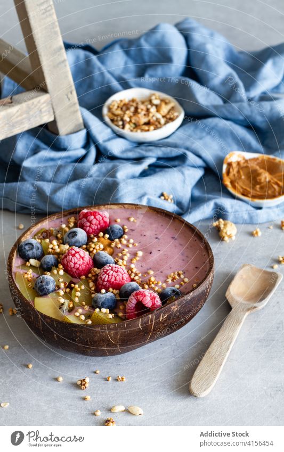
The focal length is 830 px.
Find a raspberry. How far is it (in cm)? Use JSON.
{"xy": [142, 303], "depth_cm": 52.2}
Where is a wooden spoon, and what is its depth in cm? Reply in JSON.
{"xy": [241, 305], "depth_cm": 57.8}
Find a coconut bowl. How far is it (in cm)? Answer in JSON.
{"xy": [124, 328], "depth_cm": 50.9}
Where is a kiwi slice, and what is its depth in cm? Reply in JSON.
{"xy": [25, 286], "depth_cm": 54.3}
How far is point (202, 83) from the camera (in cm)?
78.2
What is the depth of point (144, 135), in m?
0.726
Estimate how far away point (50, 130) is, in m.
0.737
